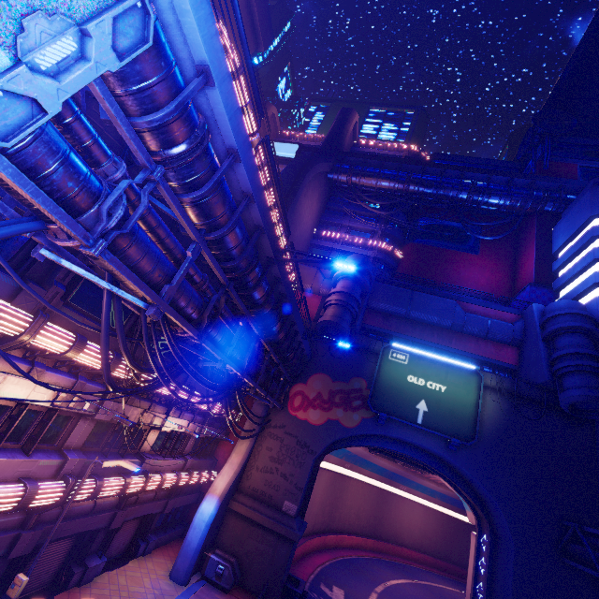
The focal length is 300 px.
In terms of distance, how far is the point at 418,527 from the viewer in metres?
47.5

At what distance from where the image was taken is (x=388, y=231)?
43.2 meters

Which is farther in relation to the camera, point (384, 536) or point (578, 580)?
point (384, 536)

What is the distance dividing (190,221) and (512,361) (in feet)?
92.9

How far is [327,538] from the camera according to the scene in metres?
34.0

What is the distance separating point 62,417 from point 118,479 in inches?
172

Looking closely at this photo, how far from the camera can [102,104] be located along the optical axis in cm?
543

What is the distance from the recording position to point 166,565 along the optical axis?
17906 mm

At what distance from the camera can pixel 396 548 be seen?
145ft

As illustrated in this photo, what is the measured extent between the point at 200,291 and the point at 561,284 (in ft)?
115

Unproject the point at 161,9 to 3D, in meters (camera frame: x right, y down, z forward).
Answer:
(-2.70, -5.66, 5.85)

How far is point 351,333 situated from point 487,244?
28.0 m

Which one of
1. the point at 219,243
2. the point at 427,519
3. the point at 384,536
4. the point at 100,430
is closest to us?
the point at 219,243

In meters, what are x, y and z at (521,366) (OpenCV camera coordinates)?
(18.32, 5.52, 24.69)

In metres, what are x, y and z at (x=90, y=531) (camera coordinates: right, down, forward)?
(-9.63, 10.66, 13.78)

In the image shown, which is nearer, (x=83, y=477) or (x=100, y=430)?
(x=83, y=477)

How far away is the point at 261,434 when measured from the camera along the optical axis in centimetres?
2341

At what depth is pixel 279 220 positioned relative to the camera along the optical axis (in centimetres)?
2281

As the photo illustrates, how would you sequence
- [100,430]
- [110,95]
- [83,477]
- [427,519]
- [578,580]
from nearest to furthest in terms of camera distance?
[110,95] → [83,477] → [100,430] → [578,580] → [427,519]

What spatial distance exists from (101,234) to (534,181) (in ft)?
154

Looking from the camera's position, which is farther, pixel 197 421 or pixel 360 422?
pixel 360 422

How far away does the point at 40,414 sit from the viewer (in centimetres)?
1062

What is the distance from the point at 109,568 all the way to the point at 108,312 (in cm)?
1653
